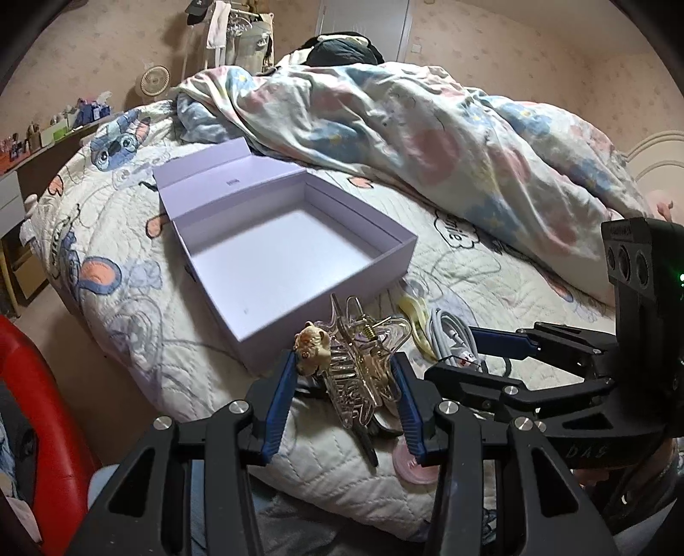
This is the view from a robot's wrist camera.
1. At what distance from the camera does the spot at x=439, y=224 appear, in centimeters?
46.0 cm
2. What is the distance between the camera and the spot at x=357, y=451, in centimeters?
18.3 cm
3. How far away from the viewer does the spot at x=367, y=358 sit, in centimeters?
11.6 cm
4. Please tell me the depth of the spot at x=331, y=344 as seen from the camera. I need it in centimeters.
11.5 cm
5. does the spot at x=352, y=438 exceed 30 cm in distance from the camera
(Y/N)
N
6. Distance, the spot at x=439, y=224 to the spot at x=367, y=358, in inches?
16.3 in
